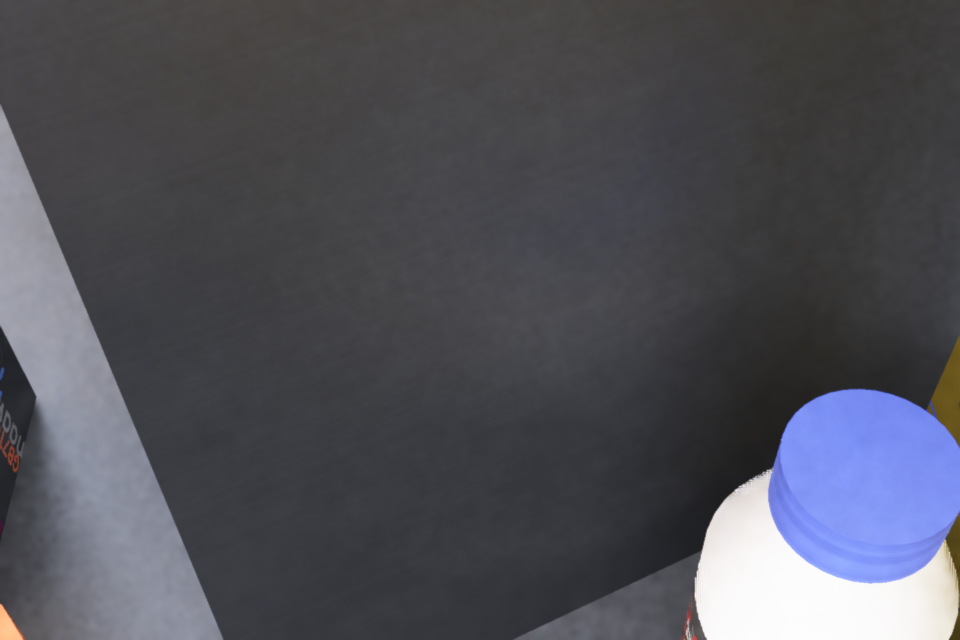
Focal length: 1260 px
Question: The surface at (379, 303) to the surface at (439, 595), how far? Roughly is fine.
Answer: 10cm

Question: The surface at (269, 426) to the surface at (466, 458), how far? Roughly is fine.
Answer: 5cm

Question: The surface at (702, 327) to the surface at (2, 266), how far? Roughly is fine.
Answer: 25cm

Question: Verify: the surface at (555, 529) has smaller depth from the camera than the surface at (379, 303).
Answer: No

Question: Can you tell me which is farther away, the surface at (466, 458) or the surface at (439, 595)?
Answer: The surface at (439, 595)

Question: For this image, is the surface at (269, 426) less than 8.6cm away from the camera?
Answer: No

